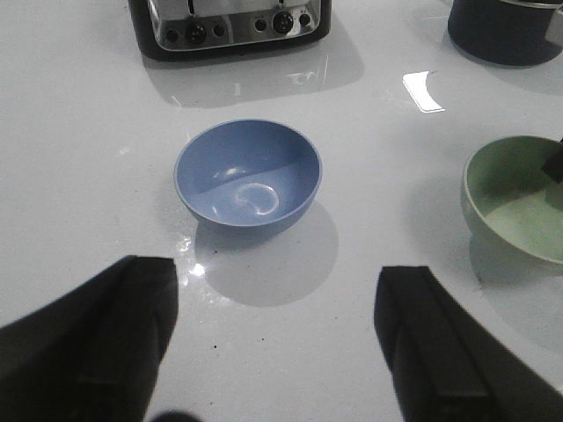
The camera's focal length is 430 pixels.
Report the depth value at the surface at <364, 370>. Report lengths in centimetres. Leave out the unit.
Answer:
33.4
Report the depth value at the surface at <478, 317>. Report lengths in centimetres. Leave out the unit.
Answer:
35.9
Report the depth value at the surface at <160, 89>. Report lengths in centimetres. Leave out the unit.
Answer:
56.0
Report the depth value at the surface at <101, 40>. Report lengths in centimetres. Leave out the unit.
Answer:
63.3
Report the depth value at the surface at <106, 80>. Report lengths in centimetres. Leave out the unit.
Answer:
57.2
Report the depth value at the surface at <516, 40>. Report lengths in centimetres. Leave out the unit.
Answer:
55.0
